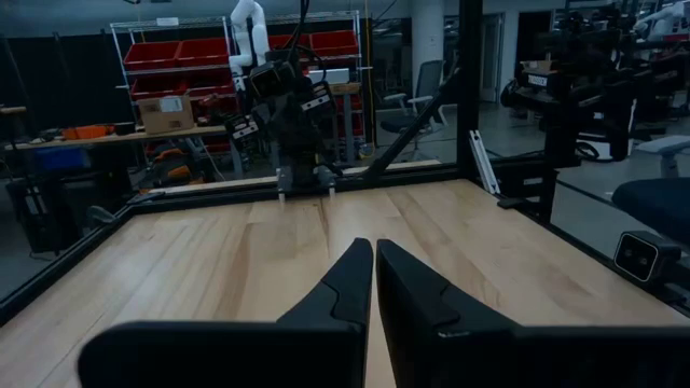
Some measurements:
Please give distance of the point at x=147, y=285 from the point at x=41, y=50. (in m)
Best guess: 4.710 m.
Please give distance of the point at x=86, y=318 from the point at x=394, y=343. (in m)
Best guess: 0.453 m.
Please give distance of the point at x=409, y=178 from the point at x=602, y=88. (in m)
Best guess: 0.431 m.
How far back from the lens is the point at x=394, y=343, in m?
It's roughly 0.087 m from the lens.
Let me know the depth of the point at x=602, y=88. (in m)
Close to 0.709 m.
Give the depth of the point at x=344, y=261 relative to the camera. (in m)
Roughly 0.088 m.
